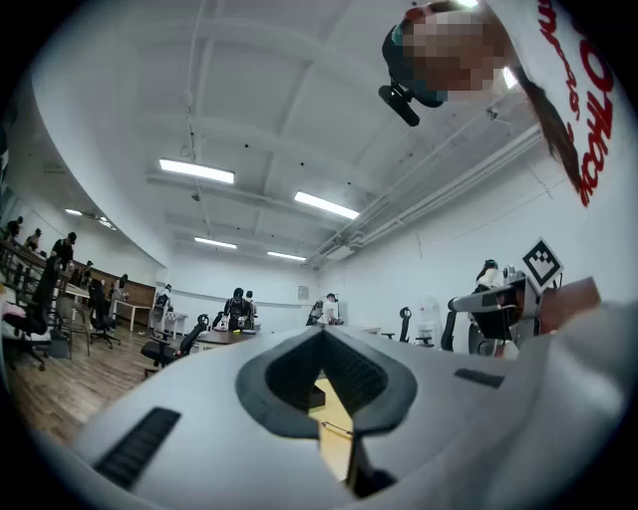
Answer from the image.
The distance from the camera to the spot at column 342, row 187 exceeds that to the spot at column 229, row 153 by 91 centimetres.
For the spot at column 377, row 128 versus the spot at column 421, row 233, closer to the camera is the spot at column 377, row 128.
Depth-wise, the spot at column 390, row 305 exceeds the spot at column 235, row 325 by 73 centimetres.
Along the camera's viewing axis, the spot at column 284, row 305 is 543 centimetres out.
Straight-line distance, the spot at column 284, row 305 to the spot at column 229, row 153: 497 centimetres.
